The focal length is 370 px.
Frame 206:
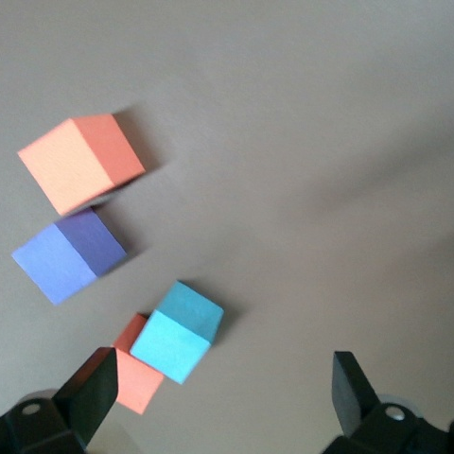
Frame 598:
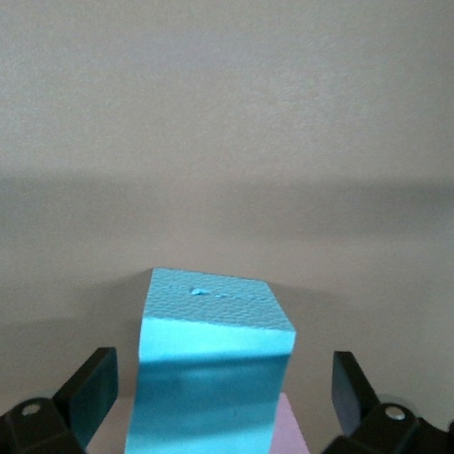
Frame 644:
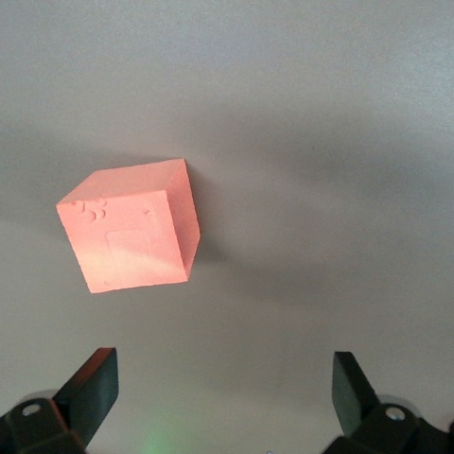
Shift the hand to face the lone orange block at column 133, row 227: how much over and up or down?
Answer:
Left by 5.4 centimeters, then up by 6.1 centimeters.
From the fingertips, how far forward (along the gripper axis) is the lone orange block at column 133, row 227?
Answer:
4.5 centimeters.
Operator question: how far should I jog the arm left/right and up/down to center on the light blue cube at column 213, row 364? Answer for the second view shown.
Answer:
Left by 0.3 centimeters, then up by 1.5 centimeters.
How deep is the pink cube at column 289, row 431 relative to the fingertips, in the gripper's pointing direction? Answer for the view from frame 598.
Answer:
1.6 centimeters.
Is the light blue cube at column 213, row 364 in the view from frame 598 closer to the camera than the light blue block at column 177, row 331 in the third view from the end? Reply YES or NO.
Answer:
YES.
